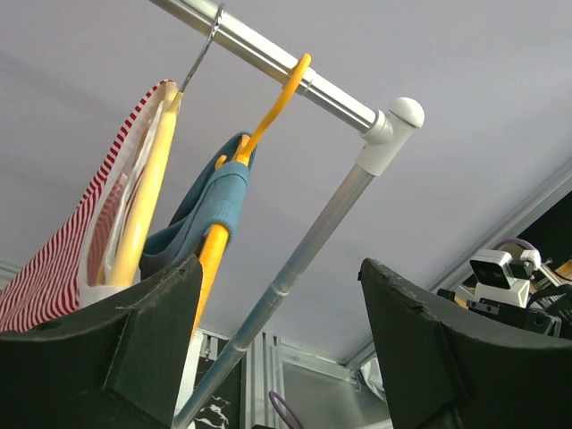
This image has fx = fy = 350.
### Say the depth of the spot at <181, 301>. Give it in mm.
122 millimetres

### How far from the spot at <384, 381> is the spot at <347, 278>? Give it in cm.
63.6 centimetres

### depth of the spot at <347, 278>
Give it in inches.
29.1 inches

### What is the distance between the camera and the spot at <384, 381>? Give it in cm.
11.4 centimetres

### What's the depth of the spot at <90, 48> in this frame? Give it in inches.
18.0 inches

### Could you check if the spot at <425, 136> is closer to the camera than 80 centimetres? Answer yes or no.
yes

